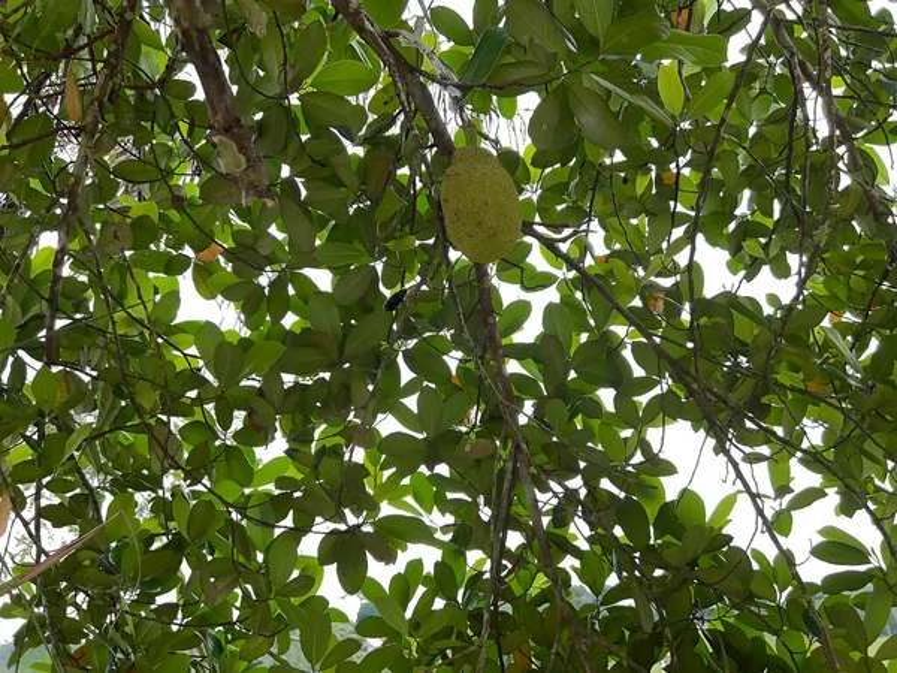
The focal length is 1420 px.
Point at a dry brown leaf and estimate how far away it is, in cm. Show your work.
Pixel: (74, 97)
Edges: (69, 68), (76, 123)
Size in the image = sqrt((76 - 69)^2 + (123 - 68)^2) = 55 px
Physical size ≈ 10.0 cm
Distance from the camera = focal length * physical size / size in the image = 1420 * 10.0 / 55 = 258.2 cm
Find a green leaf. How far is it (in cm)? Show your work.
Pixel: (689, 48)
Edges: (645, 48), (727, 50)
Size in the image = sqrt((727 - 645)^2 + (50 - 48)^2) = 82 px
Physical size ≈ 13.0 cm
Distance from the camera = focal length * physical size / size in the image = 1420 * 13.0 / 82 = 225.1 cm
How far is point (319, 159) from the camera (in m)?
2.596
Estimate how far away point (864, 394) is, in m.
2.735
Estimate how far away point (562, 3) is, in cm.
241.7
